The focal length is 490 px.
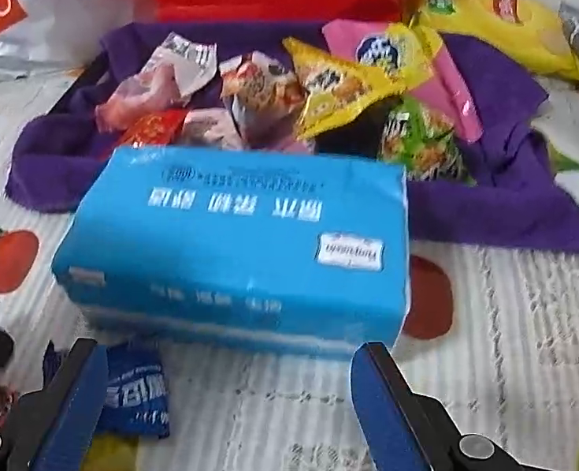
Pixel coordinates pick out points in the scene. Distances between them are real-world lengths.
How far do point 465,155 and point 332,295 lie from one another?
18.1 cm

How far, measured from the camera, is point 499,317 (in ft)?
0.773

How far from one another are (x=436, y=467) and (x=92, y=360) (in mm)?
75

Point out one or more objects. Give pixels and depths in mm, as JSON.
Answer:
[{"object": "tissue pack", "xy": [241, 241], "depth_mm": 198}, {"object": "yellow chip bag", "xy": [493, 20], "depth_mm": 393}, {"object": "purple cloth", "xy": [493, 193], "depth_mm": 246}, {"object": "blue packet", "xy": [135, 390], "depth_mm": 198}]

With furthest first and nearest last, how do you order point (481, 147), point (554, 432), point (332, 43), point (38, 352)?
point (332, 43)
point (481, 147)
point (38, 352)
point (554, 432)

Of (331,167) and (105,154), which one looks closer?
(331,167)

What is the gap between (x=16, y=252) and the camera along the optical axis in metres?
0.273

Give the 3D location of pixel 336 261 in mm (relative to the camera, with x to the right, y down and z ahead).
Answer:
(19, 10, 191)

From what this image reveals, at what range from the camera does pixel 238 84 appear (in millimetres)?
260

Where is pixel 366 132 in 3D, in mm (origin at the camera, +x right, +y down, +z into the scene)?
(46, -59, 276)

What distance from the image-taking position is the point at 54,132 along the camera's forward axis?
0.309 metres

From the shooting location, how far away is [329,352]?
8.43 inches

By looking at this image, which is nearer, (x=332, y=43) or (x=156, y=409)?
(x=156, y=409)

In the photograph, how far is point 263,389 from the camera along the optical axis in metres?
0.214

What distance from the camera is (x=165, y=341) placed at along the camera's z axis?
9.09 inches

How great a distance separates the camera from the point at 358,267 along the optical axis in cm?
18.9

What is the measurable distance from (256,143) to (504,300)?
0.174 metres

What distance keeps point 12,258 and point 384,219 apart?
223 mm
